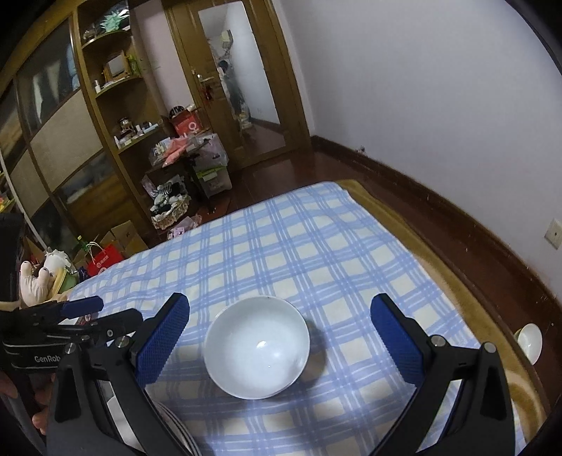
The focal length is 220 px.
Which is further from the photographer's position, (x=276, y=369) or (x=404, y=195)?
(x=404, y=195)

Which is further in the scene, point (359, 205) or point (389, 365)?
point (359, 205)

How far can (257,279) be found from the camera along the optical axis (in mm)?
306

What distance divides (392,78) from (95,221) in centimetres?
212.8

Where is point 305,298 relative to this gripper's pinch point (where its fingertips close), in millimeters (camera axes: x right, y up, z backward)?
(31, -47, -136)

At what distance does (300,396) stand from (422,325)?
159 mm

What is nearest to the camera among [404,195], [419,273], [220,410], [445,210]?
[220,410]

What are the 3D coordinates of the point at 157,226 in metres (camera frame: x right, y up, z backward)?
(-0.794, 0.039, -1.240)

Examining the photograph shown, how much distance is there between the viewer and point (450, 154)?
0.69 meters

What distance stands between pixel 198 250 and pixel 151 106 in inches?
53.65

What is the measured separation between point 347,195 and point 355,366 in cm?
34.9

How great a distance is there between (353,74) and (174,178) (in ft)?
4.64

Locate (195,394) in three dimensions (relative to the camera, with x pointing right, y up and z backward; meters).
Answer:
(-0.100, -0.190, -0.186)

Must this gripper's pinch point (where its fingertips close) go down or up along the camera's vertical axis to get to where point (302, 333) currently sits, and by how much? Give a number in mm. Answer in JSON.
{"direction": "down", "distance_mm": 62}

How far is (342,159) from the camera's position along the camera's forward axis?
164.9 cm

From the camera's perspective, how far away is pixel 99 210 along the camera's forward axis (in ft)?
3.88

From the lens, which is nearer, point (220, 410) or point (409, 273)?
point (220, 410)

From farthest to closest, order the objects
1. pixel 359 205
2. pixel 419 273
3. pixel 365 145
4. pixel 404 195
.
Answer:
pixel 365 145 > pixel 404 195 > pixel 359 205 > pixel 419 273

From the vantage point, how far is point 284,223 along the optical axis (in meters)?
0.40

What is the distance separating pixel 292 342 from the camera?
0.21 meters

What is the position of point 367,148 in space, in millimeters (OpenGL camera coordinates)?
(592, 573, -1315)

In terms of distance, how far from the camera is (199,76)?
135.9 centimetres

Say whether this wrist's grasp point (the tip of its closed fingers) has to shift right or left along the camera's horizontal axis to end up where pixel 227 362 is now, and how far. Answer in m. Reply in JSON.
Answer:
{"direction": "left", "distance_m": 0.059}

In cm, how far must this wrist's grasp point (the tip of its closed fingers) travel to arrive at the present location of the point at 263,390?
12.7

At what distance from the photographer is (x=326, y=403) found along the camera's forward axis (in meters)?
0.16

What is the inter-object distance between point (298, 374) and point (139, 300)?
334 mm

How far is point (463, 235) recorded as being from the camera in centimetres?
74.8
